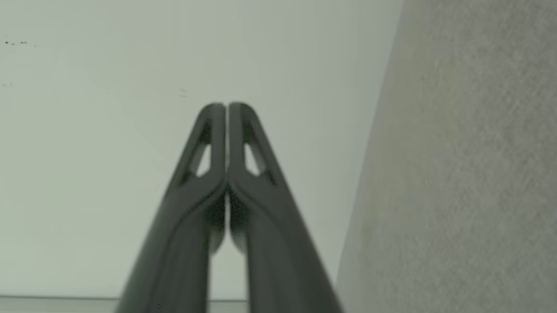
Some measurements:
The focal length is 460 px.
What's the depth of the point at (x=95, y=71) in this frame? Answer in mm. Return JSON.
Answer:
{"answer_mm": 670}
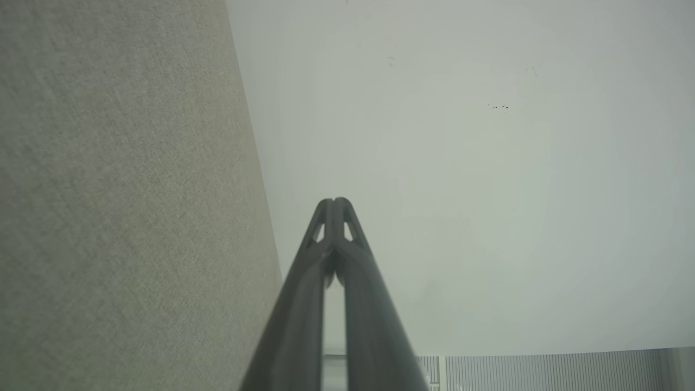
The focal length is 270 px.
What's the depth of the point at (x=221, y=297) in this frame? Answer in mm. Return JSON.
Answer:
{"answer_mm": 280}
